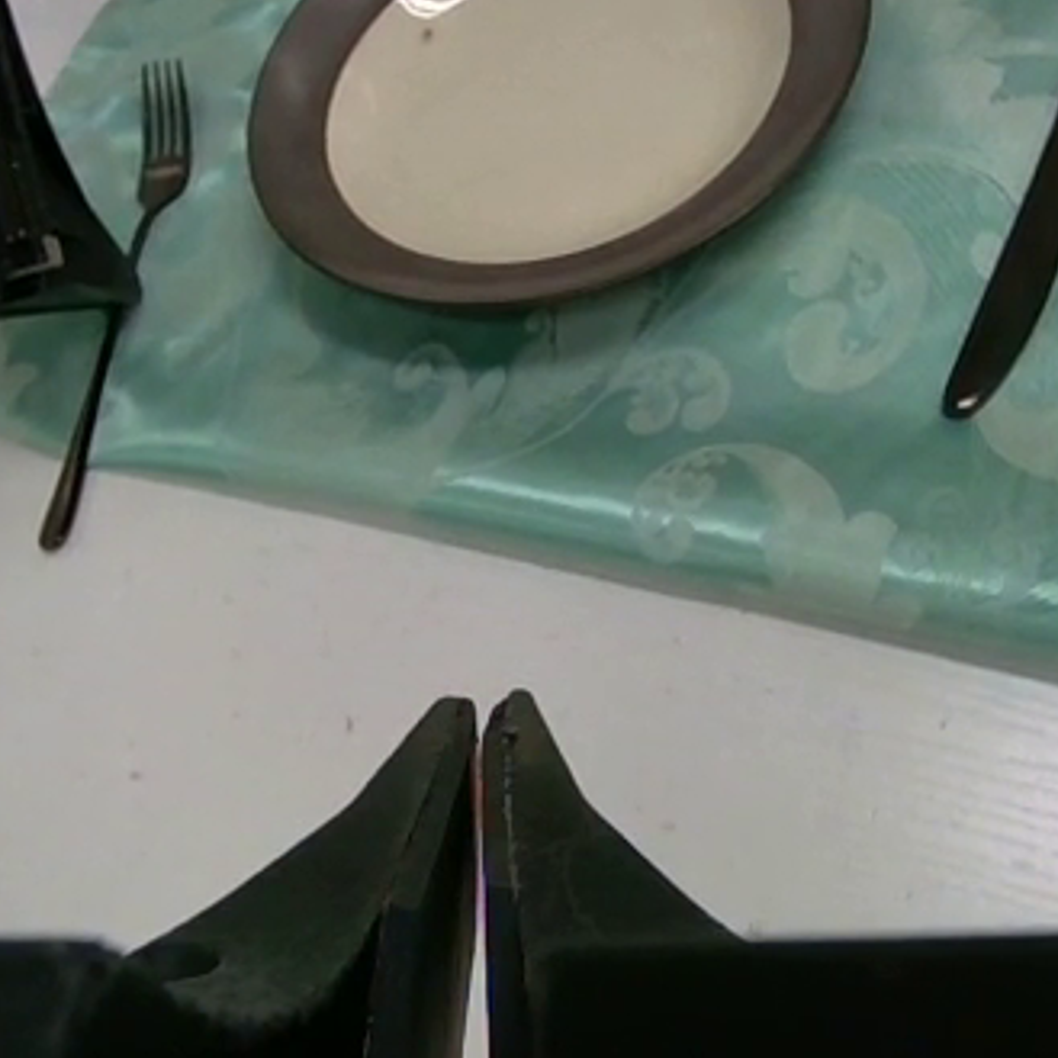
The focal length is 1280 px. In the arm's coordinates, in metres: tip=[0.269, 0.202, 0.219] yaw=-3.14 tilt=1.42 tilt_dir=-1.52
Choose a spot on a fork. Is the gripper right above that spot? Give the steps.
Fork: at (168, 107)
Going straight down, the gripper lands at: (757, 1031)
Gap right in the image ≈ -0.198 m
Gap up in the image ≈ 0.368 m
Image right, in the arm's axes = (cos(yaw), sin(yaw)) = (cos(-3.14), sin(-3.14)) = (-1.000, -0.002)
Image up, in the arm's axes = (-sin(yaw), cos(yaw)) = (0.002, -1.000)
Move = gap right × image right + gap up × image up = -0.198 × (-1.000, -0.002) + 0.368 × (0.002, -1.000) = (0.199, -0.368) m
New position = tip + move = (0.269, 0.202) + (0.199, -0.368) = (0.468, -0.166) m
Distance to move = √(0.199² + (-0.368)²) = 0.418 m
Lined up (within 0.02 m)? 0.418 ≥ 0.02, so no
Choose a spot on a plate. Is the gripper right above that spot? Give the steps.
Plate: at (580, 53)
Going straight down, the gripper lands at: (757, 1031)
Gap right in the image ≈ -0.024 m
Gap up in the image ≈ 0.332 m
Image right, in the arm's axes = (cos(yaw), sin(yaw)) = (cos(-3.14), sin(-3.14)) = (-1.000, -0.002)
Image up, in the arm's axes = (-sin(yaw), cos(yaw)) = (0.002, -1.000)
Move = gap right × image right + gap up × image up = -0.024 × (-1.000, -0.002) + 0.332 × (0.002, -1.000) = (0.025, -0.332) m
New position = tip + move = (0.269, 0.202) + (0.025, -0.332) = (0.294, -0.130) m
Distance to move = √(0.025² + (-0.332)²) = 0.333 m
Lined up (within 0.02 m)? 0.333 ≥ 0.02, so no
